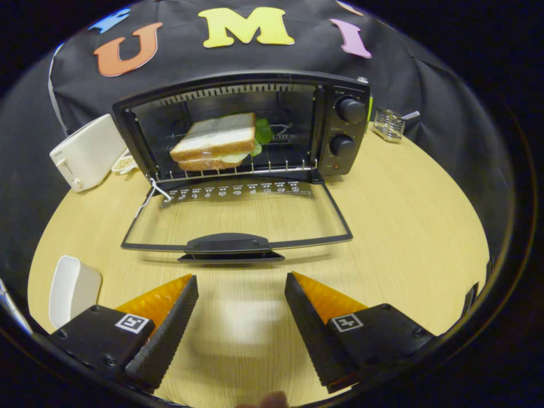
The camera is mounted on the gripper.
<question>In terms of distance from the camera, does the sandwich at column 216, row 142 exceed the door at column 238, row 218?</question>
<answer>No</answer>
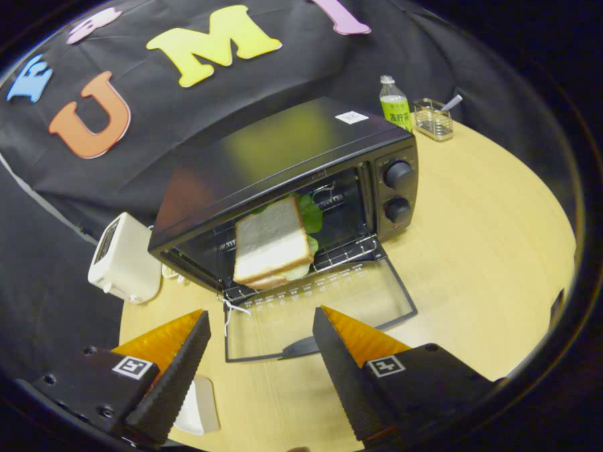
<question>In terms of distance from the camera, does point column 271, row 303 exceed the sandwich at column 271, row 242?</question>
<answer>Yes</answer>
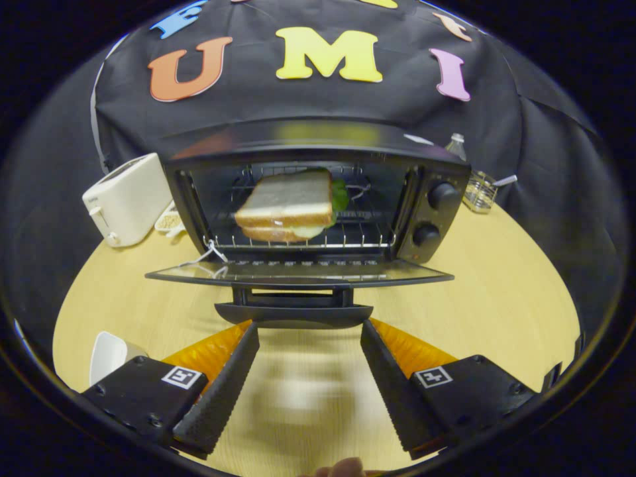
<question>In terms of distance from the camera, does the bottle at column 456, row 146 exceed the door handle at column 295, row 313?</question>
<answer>Yes</answer>
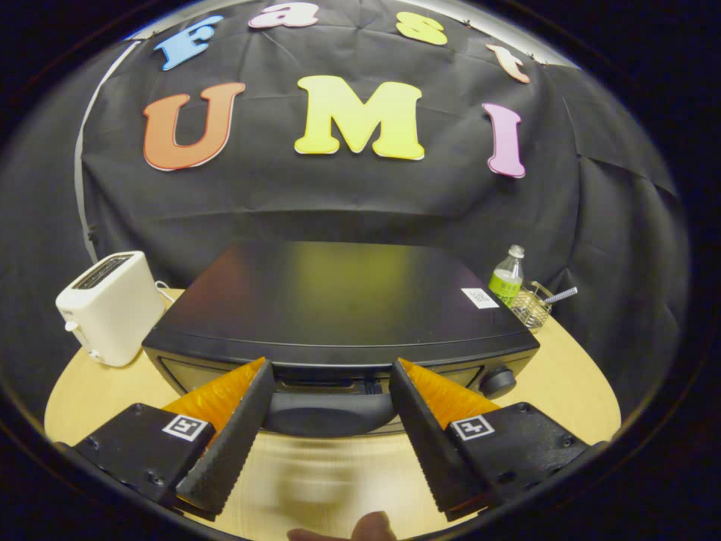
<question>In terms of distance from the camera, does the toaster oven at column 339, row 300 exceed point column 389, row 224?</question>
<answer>No</answer>
